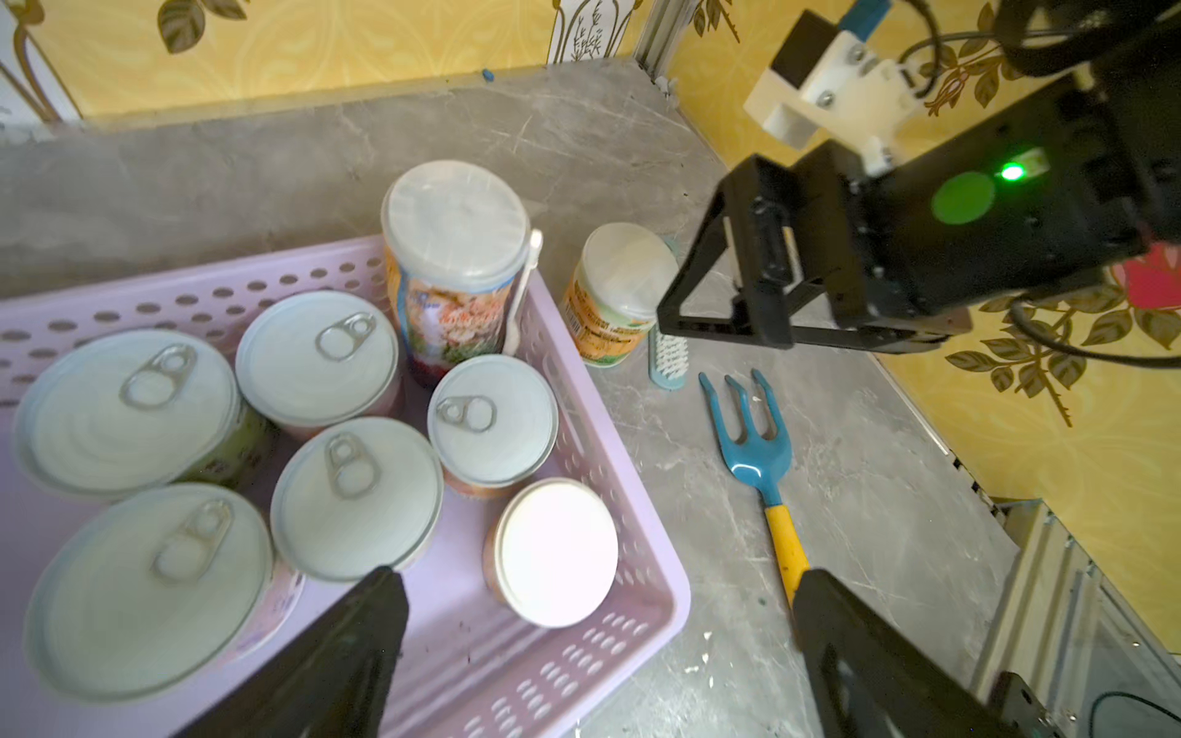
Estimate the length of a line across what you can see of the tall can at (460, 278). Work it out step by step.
True size ≈ 10.1 cm
Opposite edges: (449, 160), (469, 358)
Size in the image = √((469 - 449)² + (358 - 160)²) = 199 px
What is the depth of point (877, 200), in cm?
15.3
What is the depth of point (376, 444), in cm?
21.6
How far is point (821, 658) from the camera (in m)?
0.08
